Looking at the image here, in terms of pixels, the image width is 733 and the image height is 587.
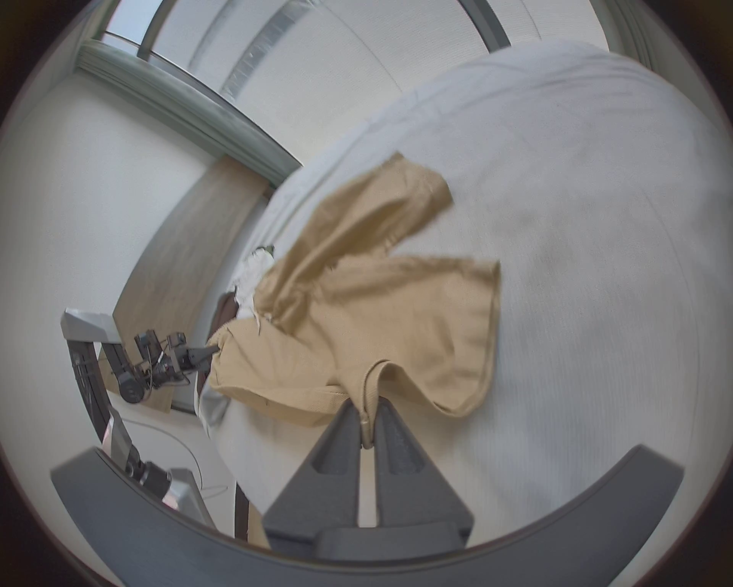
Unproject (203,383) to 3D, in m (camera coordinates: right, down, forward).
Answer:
(-0.474, 0.262, 0.445)

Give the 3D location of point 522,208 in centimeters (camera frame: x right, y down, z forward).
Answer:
(15.5, -8.4, 15.4)

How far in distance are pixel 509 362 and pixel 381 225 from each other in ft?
0.68

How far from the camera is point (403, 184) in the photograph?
259mm

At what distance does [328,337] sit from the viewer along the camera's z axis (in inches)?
9.01

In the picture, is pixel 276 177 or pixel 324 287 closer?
pixel 324 287

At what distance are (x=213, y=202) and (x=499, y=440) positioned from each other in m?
1.43

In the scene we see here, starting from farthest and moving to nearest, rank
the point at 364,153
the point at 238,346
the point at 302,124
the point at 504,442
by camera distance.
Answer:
the point at 302,124
the point at 364,153
the point at 238,346
the point at 504,442

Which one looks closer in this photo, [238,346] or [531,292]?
[531,292]

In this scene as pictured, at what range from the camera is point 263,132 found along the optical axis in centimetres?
99.9

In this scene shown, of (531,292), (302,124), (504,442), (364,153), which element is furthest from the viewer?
(302,124)

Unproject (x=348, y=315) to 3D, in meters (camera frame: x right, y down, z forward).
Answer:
(-0.020, 0.025, 0.229)

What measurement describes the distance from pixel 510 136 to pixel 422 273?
0.26 meters

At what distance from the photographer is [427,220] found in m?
0.23

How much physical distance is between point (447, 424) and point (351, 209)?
32.0 cm

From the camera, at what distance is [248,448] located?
276mm

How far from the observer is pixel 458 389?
124mm

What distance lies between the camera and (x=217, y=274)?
0.92 m

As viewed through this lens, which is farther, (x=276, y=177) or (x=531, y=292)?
(x=276, y=177)

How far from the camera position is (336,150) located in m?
0.73

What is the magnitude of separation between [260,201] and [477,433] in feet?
5.15

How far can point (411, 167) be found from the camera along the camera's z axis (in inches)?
11.16

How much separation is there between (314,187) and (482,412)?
71.3cm
